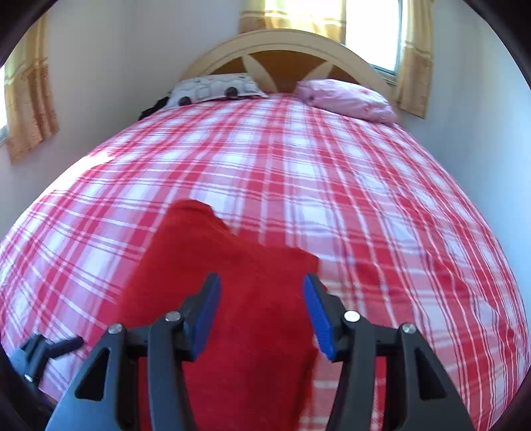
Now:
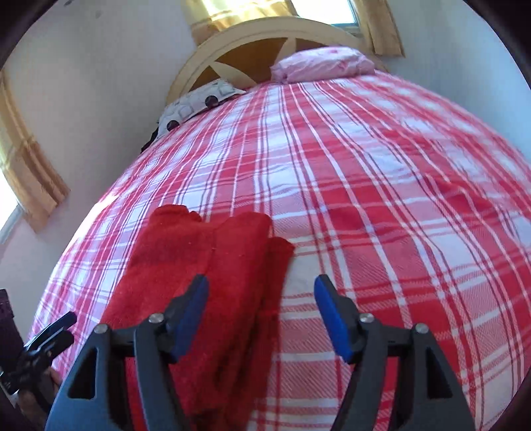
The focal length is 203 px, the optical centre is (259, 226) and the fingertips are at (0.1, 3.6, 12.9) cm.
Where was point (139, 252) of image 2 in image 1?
[159, 247]
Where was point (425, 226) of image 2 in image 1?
[420, 295]
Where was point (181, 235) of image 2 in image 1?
[213, 244]
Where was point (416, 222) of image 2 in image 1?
[415, 290]
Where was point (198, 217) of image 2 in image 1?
[225, 226]
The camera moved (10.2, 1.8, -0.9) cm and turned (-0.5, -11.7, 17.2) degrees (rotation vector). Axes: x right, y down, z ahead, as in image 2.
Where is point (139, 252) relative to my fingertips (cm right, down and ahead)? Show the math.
In image 1: (159, 247)
Lens distortion: too large to triangulate
Depth: about 22.8 cm
Right of the camera: about -15.5 cm
Down from the camera: about 3.4 cm
From the fingertips = (right, down, depth) - fingertips = (-15.5, 3.4, 22.8) - (0.1, 3.6, 12.9) = (-15.6, -0.2, 9.9) cm
Between the fingers? no
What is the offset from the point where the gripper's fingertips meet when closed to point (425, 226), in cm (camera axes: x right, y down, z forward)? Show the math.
In image 1: (420, 295)
Lens distortion: too large to triangulate
Depth: about 16.2 cm
Right of the camera: about 17.7 cm
Down from the camera: about 0.0 cm
From the fingertips = (right, down, depth) - fingertips = (17.7, 0.0, 16.2) - (0.1, 3.6, 12.9) = (17.6, -3.6, 3.3) cm
Between the fingers? no
